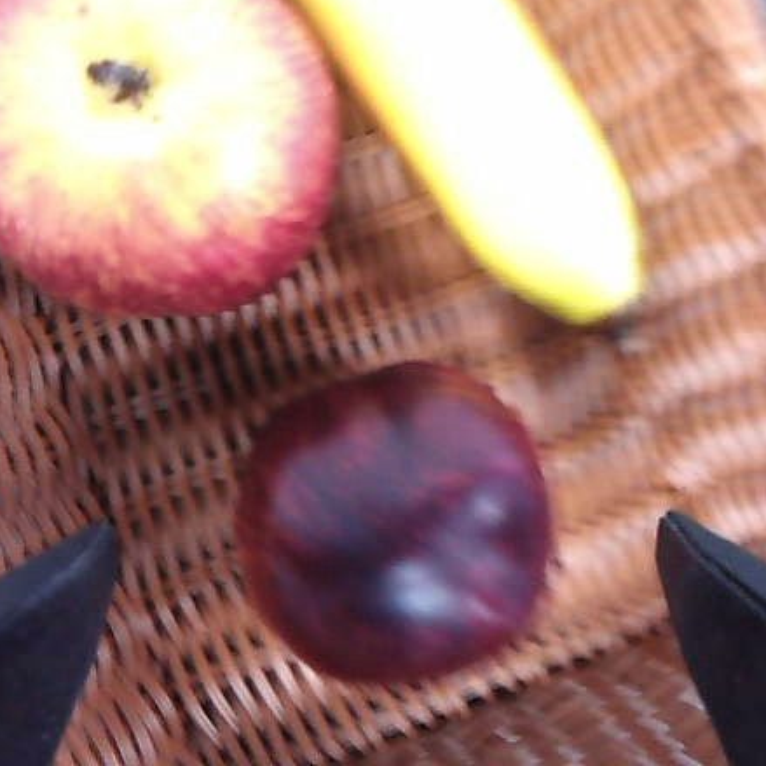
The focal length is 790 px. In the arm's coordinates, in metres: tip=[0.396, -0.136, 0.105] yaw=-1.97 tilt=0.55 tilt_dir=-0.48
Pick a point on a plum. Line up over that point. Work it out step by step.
Plum: pixel (395, 520)
Going straight down, the gripper lands at: (395, 538)
Offset right in the image ≈ 0.000 m
Offset up in the image ≈ 0.003 m
Image right, in the arm's axes = (cos(yaw), sin(yaw)) = (cos(-1.97), sin(-1.97)) = (-0.389, -0.921)
Image up, in the arm's axes = (-sin(yaw), cos(yaw)) = (0.921, -0.389)
Move = offset right · image right + offset up · image up = 0.000 · (-0.389, -0.921) + 0.003 · (0.921, -0.389) = (0.003, -0.001) m
New position = tip + move = (0.396, -0.136) + (0.003, -0.001) = (0.399, -0.137) m
Distance to move = √(0.003² + (-0.001)²) = 0.003 m
Lined up before moving (within 0.02 m)? 0.003 < 0.02, so yes
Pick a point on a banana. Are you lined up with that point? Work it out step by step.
Banana: pixel (456, 103)
Going straight down, the gripper lands at: (395, 538)
Offset right in the image ≈ 0.013 m
Offset up in the image ≈ 0.084 m
Image right, in the arm's axes = (cos(yaw), sin(yaw)) = (cos(-1.97), sin(-1.97)) = (-0.389, -0.921)
Image up, in the arm's axes = (-sin(yaw), cos(yaw)) = (0.921, -0.389)
Move = offset right · image right + offset up · image up = 0.013 · (-0.389, -0.921) + 0.084 · (0.921, -0.389) = (0.072, -0.045) m
New position = tip + move = (0.396, -0.136) + (0.072, -0.045) = (0.468, -0.181) m
Distance to move = √(0.072² + (-0.045)²) = 0.085 m
Lined up (within 0.02 m)? 0.085 ≥ 0.02, so no
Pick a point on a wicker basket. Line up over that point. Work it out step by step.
Wicker basket: pixel (726, 367)
Going straight down, the gripper lands at: (395, 538)
Offset right in the image ≈ 0.073 m
Offset up in the image ≈ 0.034 m
Image right, in the arm's axes = (cos(yaw), sin(yaw)) = (cos(-1.97), sin(-1.97)) = (-0.389, -0.921)
Image up, in the arm's axes = (-sin(yaw), cos(yaw)) = (0.921, -0.389)
Move = offset right · image right + offset up · image up = 0.073 · (-0.389, -0.921) + 0.034 · (0.921, -0.389) = (0.003, -0.080) m
New position = tip + move = (0.396, -0.136) + (0.003, -0.080) = (0.399, -0.216) m
Distance to move = √(0.003² + (-0.080)²) = 0.080 m
Lined up before moving (within 0.02 m)? 0.080 ≥ 0.02, so no
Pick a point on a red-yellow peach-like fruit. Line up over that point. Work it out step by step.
Red-yellow peach-like fruit: pixel (142, 119)
Going straight down, the gripper lands at: (395, 538)
Offset right in the image ≈ -0.040 m
Offset up in the image ≈ 0.067 m
Image right, in the arm's axes = (cos(yaw), sin(yaw)) = (cos(-1.97), sin(-1.97)) = (-0.389, -0.921)
Image up, in the arm's axes = (-sin(yaw), cos(yaw)) = (0.921, -0.389)
Move = offset right · image right + offset up · image up = -0.040 · (-0.389, -0.921) + 0.067 · (0.921, -0.389) = (0.077, 0.011) m
New position = tip + move = (0.396, -0.136) + (0.077, 0.011) = (0.473, -0.125) m
Distance to move = √(0.077² + 0.011²) = 0.078 m
Lined up before moving (within 0.02 m)? 0.078 ≥ 0.02, so no
